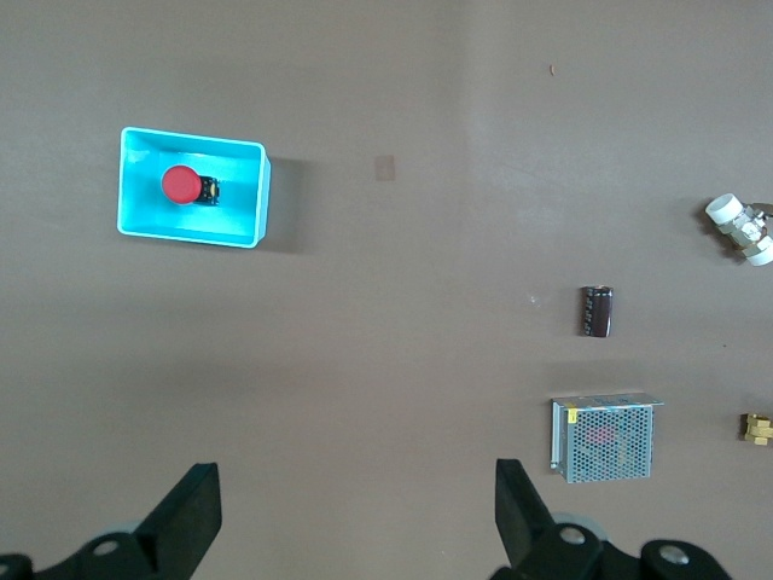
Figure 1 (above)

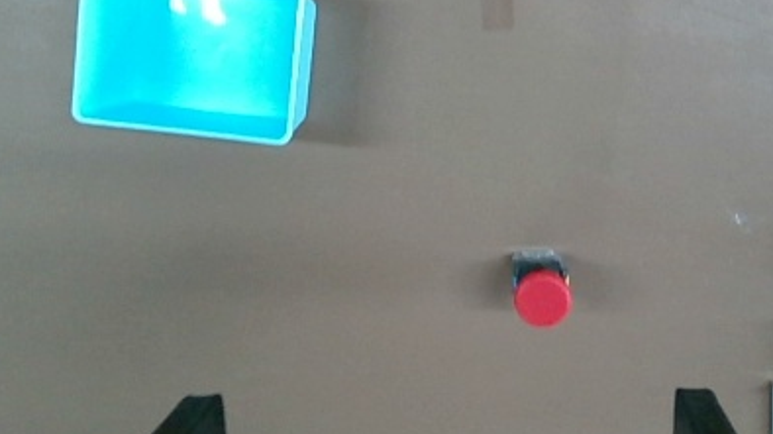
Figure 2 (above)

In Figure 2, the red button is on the right.
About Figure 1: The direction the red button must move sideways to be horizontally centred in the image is right.
